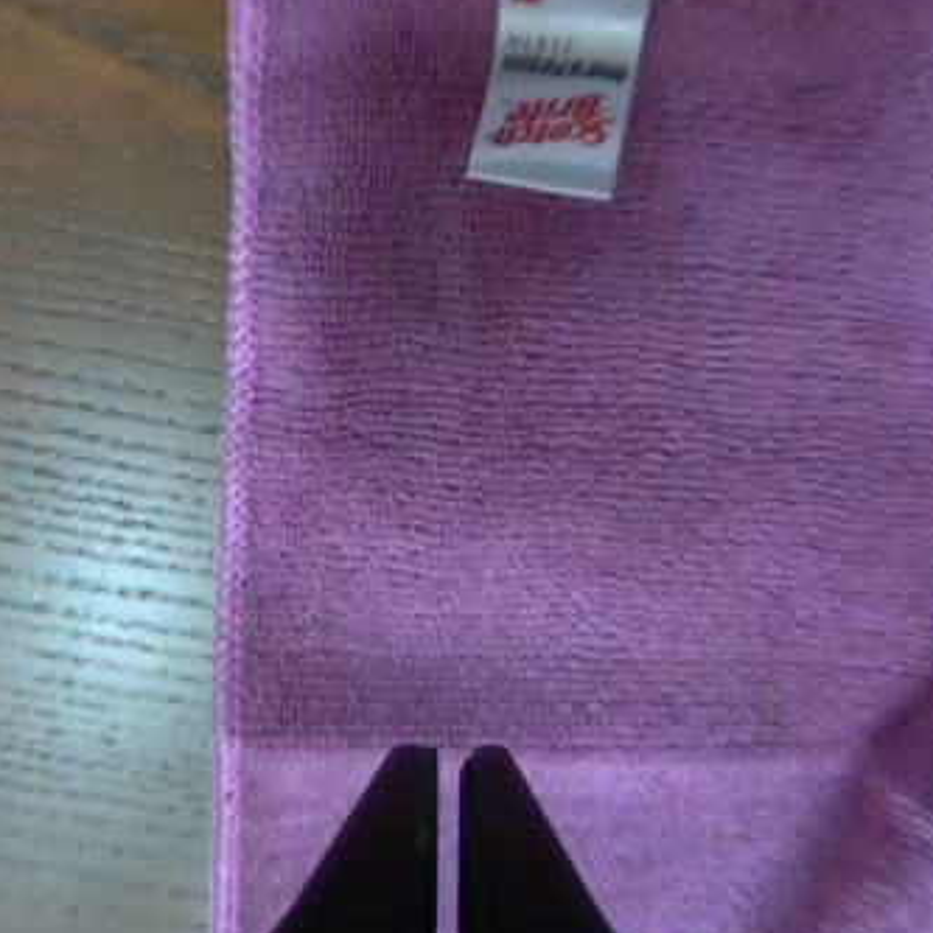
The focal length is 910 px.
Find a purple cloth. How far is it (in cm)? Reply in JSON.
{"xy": [783, 472], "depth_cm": 15.2}
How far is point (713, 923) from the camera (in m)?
0.177
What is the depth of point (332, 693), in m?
0.156
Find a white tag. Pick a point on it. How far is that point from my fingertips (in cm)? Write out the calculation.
Where the fingertips would meet: pixel (435, 793), depth ≈ 9.5 cm
White tag: pixel (570, 4), depth ≈ 12.6 cm
Ahead = object depth - fingertip depth = 12.6 - 9.5 = 3.1 cm
Right of the fingertips ≈ 1.8 cm
Down from the fingertips ≈ -9.9 cm
Distance = sqrt(ahead^2 + right^2 + down^2) = sqrt(3.1^2 + 1.8^2 + (-9.9)^2) = 10.5 cm
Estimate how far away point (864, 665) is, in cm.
16.3
